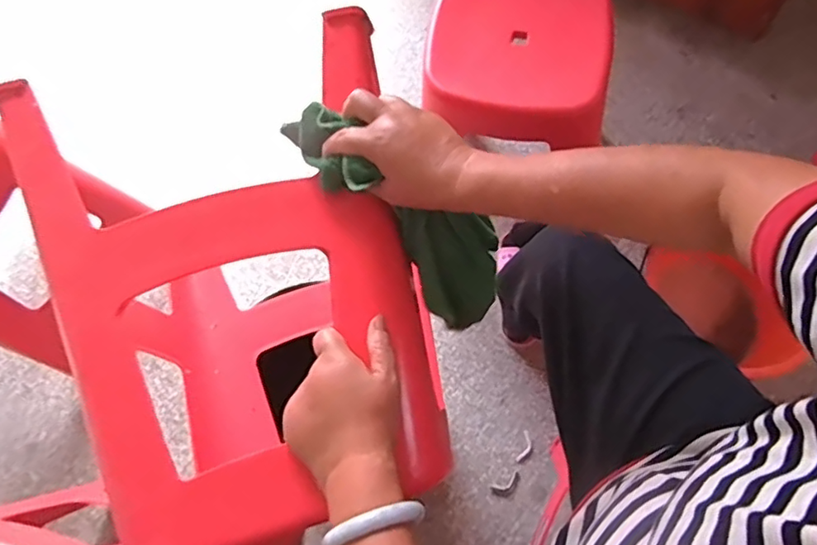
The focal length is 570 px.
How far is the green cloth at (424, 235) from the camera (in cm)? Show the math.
Opposite edges: (311, 102), (491, 306)
True span: about 26.0 cm
Apparent span = sqrt((491 - 311)^2 + (306 - 102)^2) = 272 px
Depth = focal length * true span / apparent span = 570 * 26.0 / 272 = 54.5 cm
